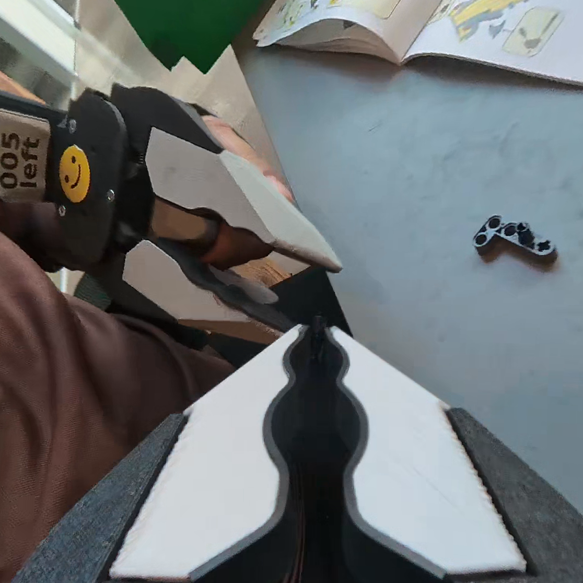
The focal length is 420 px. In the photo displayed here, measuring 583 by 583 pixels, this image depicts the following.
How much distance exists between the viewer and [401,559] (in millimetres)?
58

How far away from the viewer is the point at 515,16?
21.8 cm

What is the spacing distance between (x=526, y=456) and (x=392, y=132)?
0.611 feet

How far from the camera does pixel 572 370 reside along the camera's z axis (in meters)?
0.139

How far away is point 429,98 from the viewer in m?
0.244

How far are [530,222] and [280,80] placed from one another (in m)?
0.245

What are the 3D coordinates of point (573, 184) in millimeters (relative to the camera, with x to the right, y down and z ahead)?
(113, -40, 171)

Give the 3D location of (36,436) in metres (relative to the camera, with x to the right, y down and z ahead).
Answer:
(-0.139, 0.082, 0.229)

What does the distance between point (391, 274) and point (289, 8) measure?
0.260 meters

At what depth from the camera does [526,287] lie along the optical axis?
0.535 feet

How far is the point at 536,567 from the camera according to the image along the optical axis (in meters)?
0.055

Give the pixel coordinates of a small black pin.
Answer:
(317, 324)

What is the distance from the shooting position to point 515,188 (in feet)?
0.611

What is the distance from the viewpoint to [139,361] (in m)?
0.294

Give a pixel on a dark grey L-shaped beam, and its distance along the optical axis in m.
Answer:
(512, 237), 0.169 m
